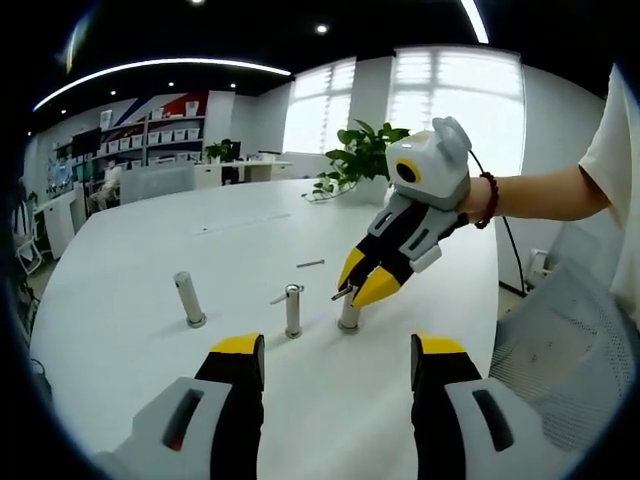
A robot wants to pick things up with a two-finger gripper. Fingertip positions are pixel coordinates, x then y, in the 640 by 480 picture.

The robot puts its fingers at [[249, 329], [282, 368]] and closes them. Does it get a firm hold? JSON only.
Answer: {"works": false, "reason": "misses"}

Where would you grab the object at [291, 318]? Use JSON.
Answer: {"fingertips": [[256, 309], [325, 311]]}

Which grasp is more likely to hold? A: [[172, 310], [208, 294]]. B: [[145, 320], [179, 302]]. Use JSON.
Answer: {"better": "A", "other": "finger_hits_object"}

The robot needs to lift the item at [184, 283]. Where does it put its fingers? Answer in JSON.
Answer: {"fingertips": [[172, 303], [204, 294]]}

